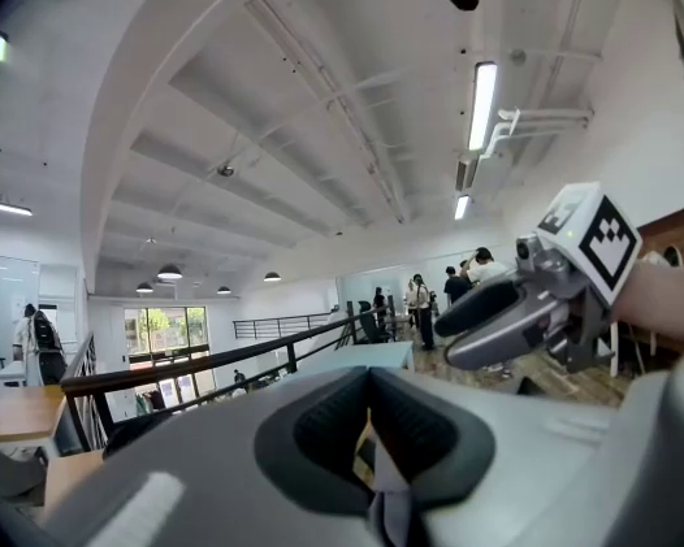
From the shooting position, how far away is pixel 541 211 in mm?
2395

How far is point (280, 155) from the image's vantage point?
2.72 metres

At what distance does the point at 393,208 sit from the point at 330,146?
7.410 feet

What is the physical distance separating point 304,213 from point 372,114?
134.07 inches

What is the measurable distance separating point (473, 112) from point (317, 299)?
5.67 m

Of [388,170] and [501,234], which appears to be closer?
[388,170]

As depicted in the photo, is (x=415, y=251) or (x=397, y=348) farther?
(x=415, y=251)

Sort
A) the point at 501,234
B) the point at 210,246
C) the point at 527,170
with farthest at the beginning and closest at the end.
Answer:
the point at 210,246 > the point at 501,234 > the point at 527,170

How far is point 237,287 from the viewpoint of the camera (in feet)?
23.41

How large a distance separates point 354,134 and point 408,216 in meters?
3.39

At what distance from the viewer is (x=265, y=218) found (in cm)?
502.3

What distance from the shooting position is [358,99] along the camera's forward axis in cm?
174.3

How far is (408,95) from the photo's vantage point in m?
1.72

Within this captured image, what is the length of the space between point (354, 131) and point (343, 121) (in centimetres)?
18.2

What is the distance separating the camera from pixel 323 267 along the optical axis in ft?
19.96

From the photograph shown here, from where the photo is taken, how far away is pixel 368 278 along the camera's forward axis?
5648 mm

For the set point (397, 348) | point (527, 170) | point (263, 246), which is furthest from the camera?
point (263, 246)

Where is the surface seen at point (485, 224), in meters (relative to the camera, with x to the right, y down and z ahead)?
(3.886, -1.349, 4.439)

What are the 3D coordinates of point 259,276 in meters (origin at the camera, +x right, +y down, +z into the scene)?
(-2.967, 0.100, 6.856)

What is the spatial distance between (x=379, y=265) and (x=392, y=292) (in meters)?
0.86

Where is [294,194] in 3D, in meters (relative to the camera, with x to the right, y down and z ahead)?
(-1.068, -1.746, 4.133)

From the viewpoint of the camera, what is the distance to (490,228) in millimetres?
4378

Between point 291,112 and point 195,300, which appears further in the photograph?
point 195,300
